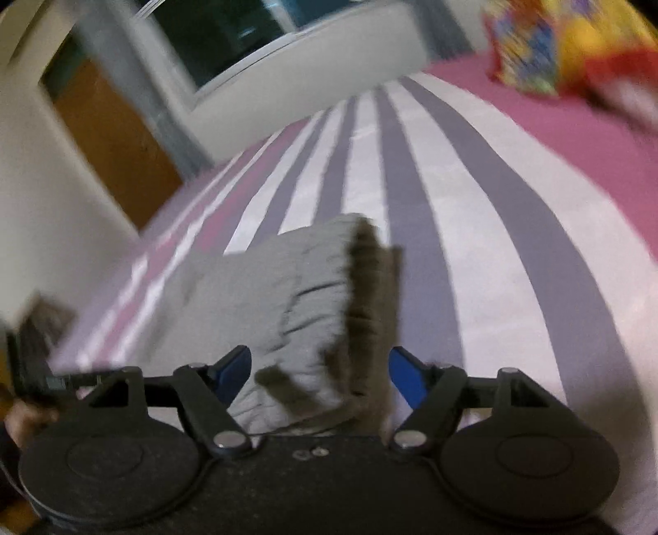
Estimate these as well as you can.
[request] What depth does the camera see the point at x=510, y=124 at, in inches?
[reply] About 13 in.
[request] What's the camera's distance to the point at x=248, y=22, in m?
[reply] It's 1.38 m away.
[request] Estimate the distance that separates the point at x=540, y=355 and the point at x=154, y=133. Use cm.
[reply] They're about 227 cm apart.
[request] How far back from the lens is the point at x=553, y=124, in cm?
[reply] Looks like 27 cm.
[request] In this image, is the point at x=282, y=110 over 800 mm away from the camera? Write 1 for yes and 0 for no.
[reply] 1
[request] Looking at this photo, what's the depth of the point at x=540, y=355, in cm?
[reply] Its depth is about 13 cm.
